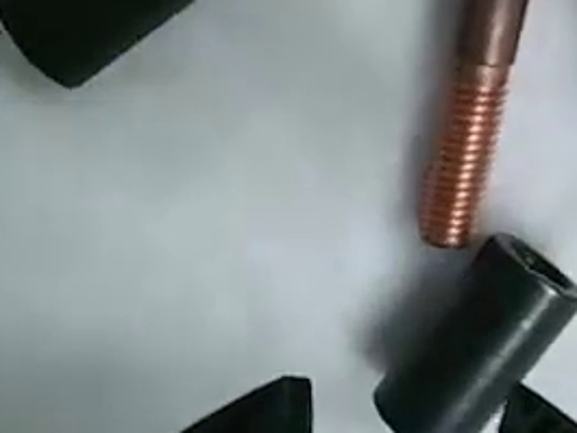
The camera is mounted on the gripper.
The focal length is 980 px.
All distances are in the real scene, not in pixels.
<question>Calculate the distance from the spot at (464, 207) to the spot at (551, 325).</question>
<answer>about 0.02m</answer>
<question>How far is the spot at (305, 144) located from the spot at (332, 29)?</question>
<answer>about 0.02m</answer>
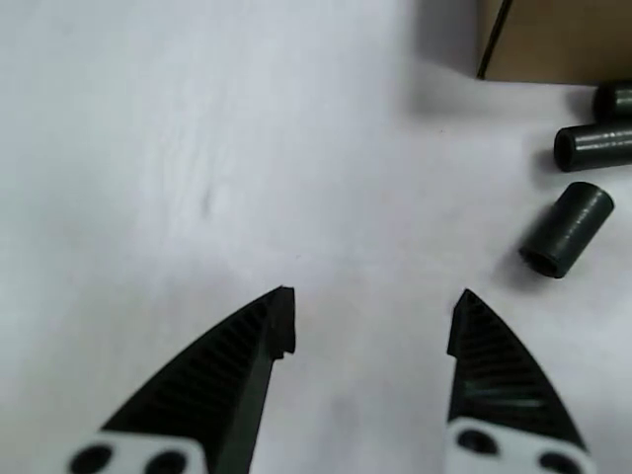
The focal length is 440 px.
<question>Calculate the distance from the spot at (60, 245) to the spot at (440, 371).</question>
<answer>about 0.16m</answer>
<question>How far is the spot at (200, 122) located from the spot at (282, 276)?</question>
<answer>about 0.09m</answer>
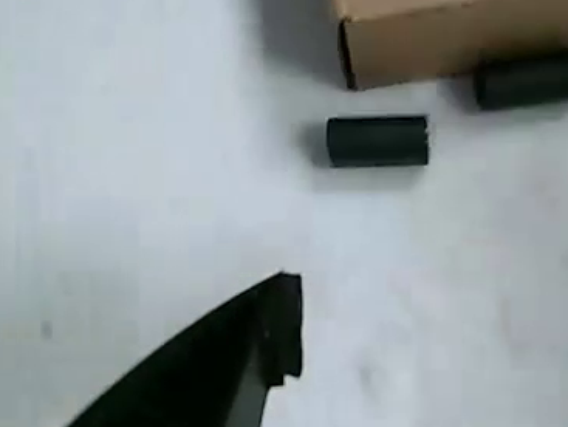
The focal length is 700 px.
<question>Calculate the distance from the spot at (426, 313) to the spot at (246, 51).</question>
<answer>about 0.12m</answer>
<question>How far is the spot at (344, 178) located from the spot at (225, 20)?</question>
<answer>about 0.08m</answer>
